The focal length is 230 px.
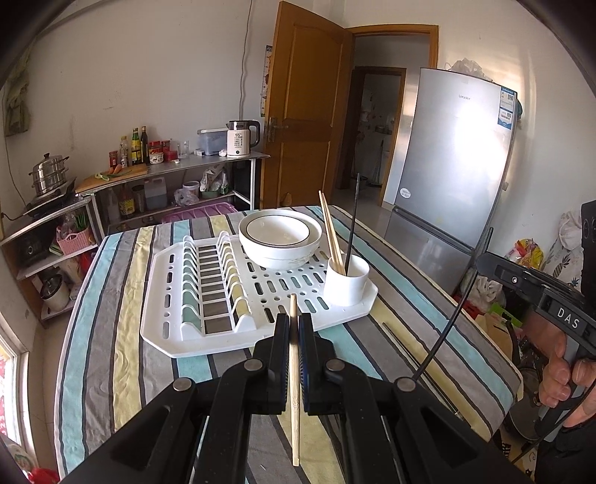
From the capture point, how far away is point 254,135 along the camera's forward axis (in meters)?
1.283

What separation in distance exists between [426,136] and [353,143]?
2618 millimetres

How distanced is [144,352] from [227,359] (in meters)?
0.127

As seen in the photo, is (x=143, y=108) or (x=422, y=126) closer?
(x=422, y=126)

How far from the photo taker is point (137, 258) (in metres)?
0.426

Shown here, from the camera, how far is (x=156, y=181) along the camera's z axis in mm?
1267

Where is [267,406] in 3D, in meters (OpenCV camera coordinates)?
(-0.010, 0.051, 0.068)

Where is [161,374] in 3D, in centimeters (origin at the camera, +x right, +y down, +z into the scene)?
(-17.6, 15.0, 23.6)

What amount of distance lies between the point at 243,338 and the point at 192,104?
5.499 ft

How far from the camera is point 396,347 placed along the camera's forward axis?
314mm

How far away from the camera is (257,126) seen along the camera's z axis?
1.235 m

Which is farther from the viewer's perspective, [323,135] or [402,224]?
[323,135]

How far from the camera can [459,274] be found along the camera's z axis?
88.6 centimetres

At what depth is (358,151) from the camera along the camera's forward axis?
3343mm

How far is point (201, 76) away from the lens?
1139 mm

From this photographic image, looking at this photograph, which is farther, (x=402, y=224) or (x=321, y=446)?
(x=402, y=224)

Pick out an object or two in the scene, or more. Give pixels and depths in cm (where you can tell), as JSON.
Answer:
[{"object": "wooden chopstick", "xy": [294, 380]}, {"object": "white rack", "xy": [257, 294], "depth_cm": 37.8}]

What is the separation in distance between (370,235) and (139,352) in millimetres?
598
